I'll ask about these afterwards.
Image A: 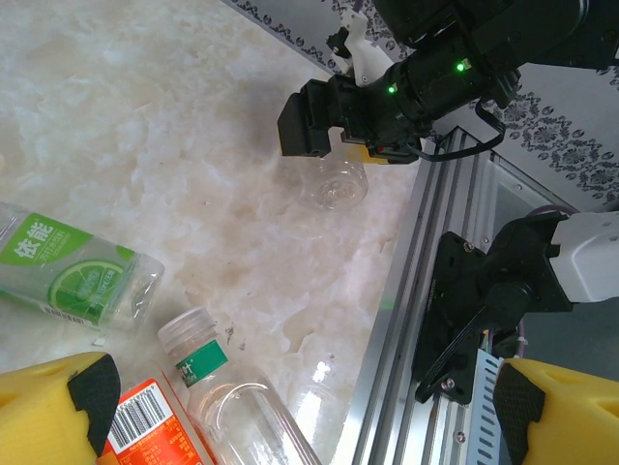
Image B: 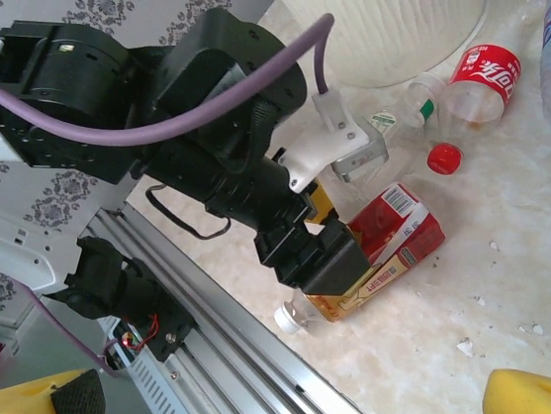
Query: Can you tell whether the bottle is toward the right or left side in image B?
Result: right
